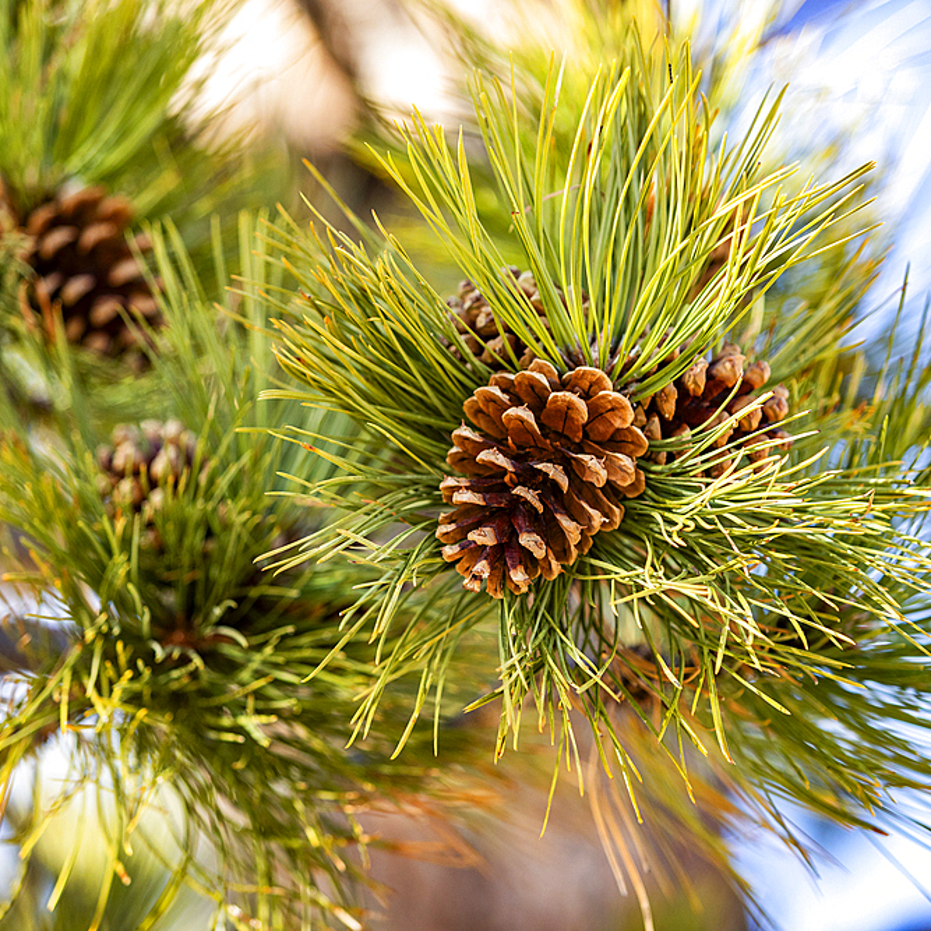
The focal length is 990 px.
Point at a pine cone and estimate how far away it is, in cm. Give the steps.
Pixel: (536, 476)
Edges: (466, 588), (603, 373)
Apparent span = sqrt((603 - 466)^2 + (588 - 373)^2) = 255 px
Actual span: about 7.5 cm
Distance from the camera = focal length * actual span / apparent span = 990 * 7.5 / 255 = 29.1 cm
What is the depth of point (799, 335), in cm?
34.8
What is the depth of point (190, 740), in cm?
38.0
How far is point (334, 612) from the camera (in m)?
0.398
